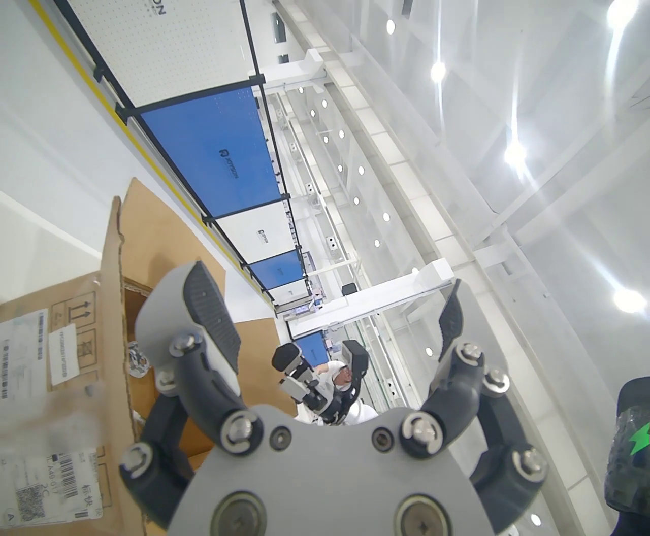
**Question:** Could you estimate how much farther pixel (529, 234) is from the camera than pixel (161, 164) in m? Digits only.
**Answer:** 1.86

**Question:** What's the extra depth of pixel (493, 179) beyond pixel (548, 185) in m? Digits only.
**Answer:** 0.73

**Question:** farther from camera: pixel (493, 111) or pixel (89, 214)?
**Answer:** pixel (493, 111)

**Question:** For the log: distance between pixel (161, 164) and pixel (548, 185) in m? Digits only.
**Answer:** 5.23

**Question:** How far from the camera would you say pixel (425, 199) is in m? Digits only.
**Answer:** 5.65

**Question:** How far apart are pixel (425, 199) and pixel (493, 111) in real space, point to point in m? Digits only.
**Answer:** 2.08

